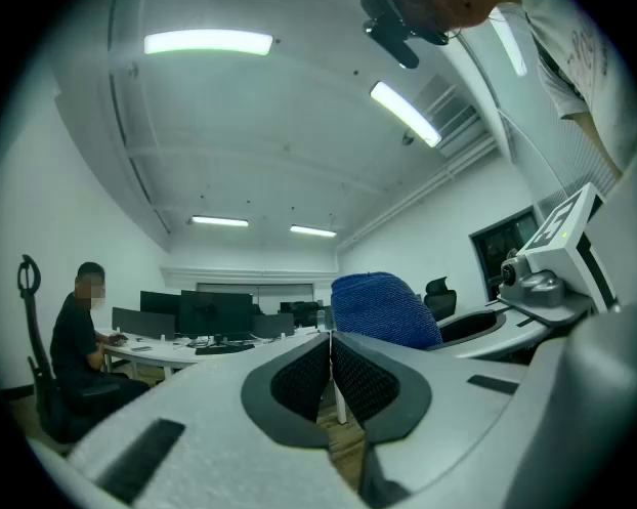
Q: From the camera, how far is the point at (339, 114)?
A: Estimated at 175.4 cm.
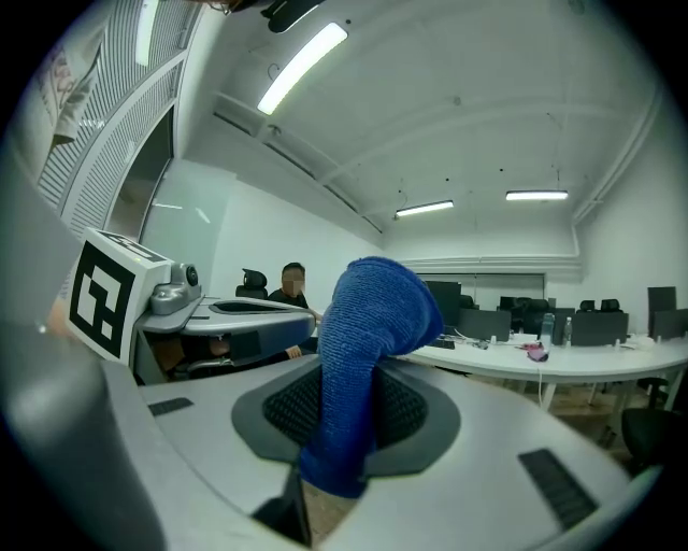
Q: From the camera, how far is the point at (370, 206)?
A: Estimated at 411.4 cm.
